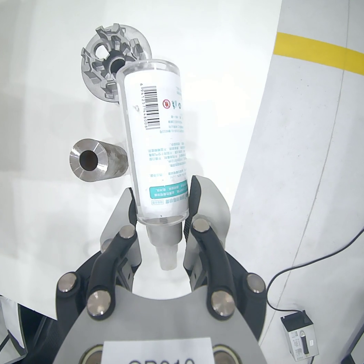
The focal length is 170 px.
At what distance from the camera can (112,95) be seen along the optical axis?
5.05 inches

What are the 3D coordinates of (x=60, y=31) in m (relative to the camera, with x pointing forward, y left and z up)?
(0.169, 0.142, 0.177)

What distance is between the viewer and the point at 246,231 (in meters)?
0.730

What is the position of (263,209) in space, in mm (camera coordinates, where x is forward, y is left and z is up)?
(718, -341, -119)

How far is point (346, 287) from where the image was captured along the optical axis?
73.5 cm

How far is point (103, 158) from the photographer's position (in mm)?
141

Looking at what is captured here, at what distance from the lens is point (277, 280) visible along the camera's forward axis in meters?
0.745

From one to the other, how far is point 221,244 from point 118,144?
158 millimetres

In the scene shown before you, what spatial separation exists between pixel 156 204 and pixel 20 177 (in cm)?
22.6

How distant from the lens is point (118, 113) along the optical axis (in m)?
0.181

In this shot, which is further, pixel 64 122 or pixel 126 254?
pixel 64 122

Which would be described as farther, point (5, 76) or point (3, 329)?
point (3, 329)

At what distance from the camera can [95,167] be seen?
0.154 meters

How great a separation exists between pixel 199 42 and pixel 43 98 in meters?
0.192

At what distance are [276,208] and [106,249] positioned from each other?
2.547 feet

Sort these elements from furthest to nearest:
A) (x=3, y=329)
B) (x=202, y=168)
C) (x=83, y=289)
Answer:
(x=3, y=329), (x=202, y=168), (x=83, y=289)

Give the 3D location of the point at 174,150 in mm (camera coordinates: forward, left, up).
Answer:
(97, 4, 17)

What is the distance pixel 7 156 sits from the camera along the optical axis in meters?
0.197

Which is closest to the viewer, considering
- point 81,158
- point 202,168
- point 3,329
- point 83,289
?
point 83,289

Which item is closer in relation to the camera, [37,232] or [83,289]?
[83,289]

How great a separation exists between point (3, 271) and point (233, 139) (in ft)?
1.255

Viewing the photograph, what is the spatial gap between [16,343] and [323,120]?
153.5 cm

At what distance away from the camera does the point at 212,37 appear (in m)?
0.164
